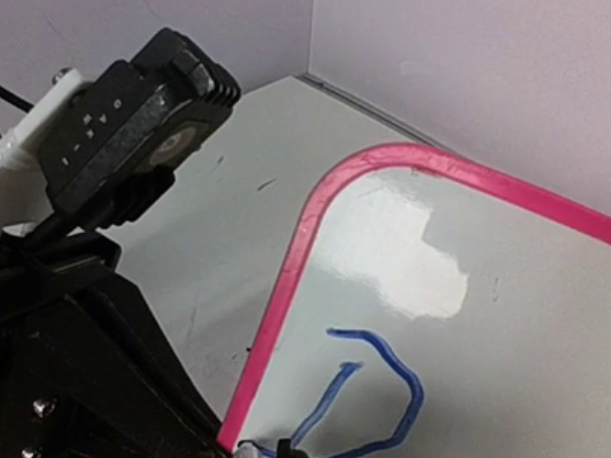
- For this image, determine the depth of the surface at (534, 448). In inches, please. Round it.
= 4
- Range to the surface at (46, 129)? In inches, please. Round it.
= 5
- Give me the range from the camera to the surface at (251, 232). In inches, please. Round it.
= 19
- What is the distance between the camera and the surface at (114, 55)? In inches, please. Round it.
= 19
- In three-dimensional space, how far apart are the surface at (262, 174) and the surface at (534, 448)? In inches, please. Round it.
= 18
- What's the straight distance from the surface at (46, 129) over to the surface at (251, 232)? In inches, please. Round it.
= 14
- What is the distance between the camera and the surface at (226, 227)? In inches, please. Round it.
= 19
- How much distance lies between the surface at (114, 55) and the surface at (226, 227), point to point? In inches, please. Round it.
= 9
